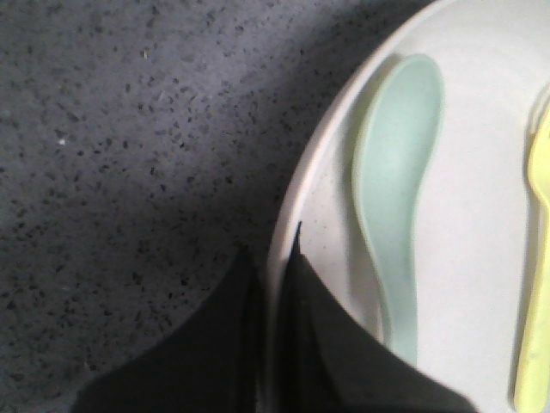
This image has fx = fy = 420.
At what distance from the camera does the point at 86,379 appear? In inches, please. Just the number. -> 5.4
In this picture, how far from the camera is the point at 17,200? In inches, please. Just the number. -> 5.2
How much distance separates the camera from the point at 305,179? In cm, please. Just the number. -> 12.2
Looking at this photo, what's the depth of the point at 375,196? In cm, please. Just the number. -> 16.0
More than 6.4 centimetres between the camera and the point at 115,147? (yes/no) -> Yes.
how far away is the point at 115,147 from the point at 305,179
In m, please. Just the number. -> 0.067
